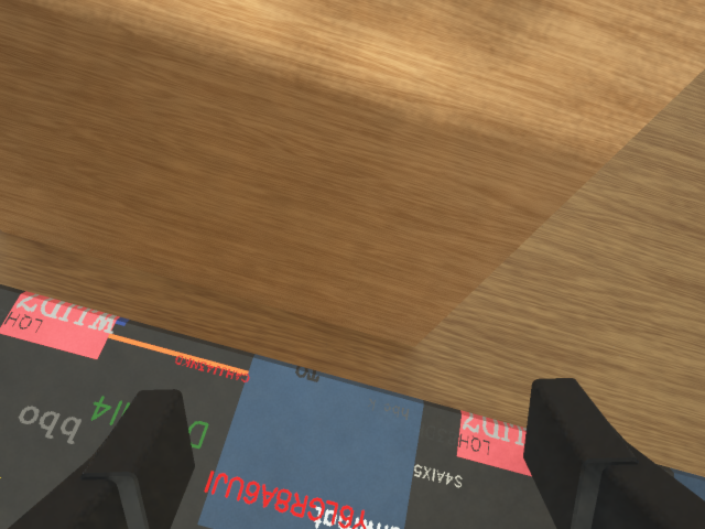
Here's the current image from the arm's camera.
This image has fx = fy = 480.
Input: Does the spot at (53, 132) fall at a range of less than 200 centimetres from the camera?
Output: yep
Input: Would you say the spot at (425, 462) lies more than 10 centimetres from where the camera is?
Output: yep
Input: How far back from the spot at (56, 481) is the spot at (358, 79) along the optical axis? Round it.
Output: about 34 centimetres
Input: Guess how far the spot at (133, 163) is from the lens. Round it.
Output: about 72 centimetres
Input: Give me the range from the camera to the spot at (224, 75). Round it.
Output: about 53 centimetres
